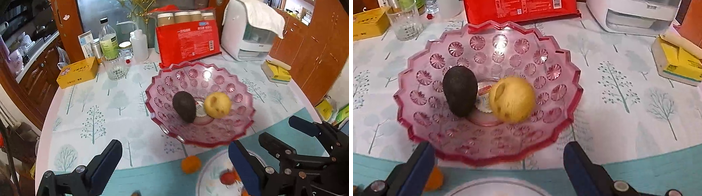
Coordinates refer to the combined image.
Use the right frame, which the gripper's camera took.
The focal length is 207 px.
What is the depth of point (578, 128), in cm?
30.5
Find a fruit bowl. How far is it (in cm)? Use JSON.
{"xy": [542, 106], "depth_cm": 30.6}
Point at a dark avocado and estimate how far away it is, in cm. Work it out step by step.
Location: (460, 90)
Edges: (460, 65), (460, 117)
Size in pixels = 117 - 65 = 52 px
True size ≈ 8.1 cm
Distance = focal length * true size / size in pixels = 207 * 8.1 / 52 = 32.2 cm
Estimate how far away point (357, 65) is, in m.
0.438
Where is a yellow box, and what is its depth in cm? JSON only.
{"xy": [365, 24], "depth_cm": 48.9}
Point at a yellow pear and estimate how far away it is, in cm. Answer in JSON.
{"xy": [512, 99], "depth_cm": 27.0}
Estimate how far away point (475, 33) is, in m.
0.385
